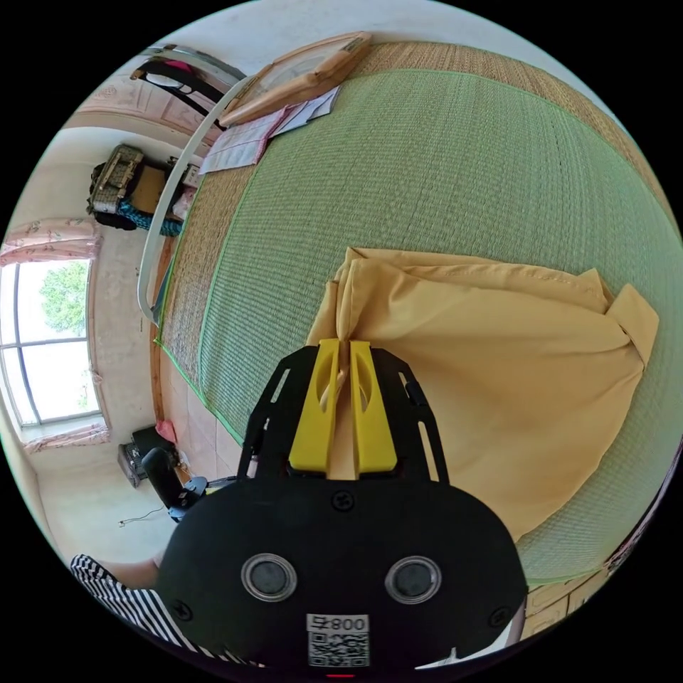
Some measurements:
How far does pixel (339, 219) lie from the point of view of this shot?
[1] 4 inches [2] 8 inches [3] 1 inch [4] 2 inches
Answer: 2
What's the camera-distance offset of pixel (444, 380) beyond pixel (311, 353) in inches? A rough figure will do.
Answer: 2 inches
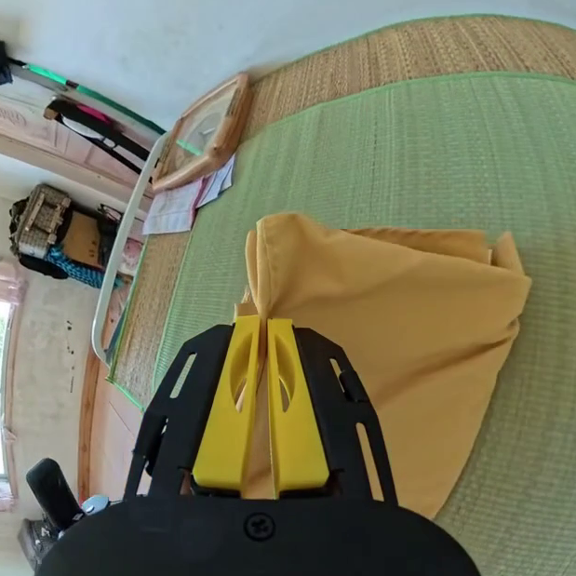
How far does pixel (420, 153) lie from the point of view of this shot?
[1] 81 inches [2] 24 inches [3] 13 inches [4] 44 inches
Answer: 3
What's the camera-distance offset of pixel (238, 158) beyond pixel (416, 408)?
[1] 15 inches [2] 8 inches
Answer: 1
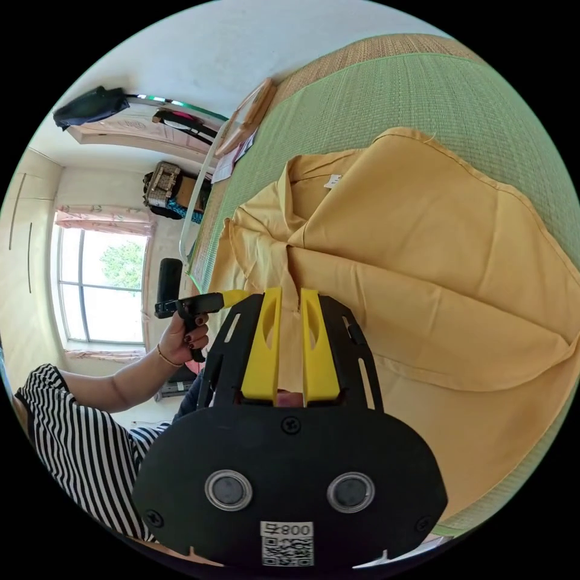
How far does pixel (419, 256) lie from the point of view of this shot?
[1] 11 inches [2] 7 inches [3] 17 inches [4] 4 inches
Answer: 4
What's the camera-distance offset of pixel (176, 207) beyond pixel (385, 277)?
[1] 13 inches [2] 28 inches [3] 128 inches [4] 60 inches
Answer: 4
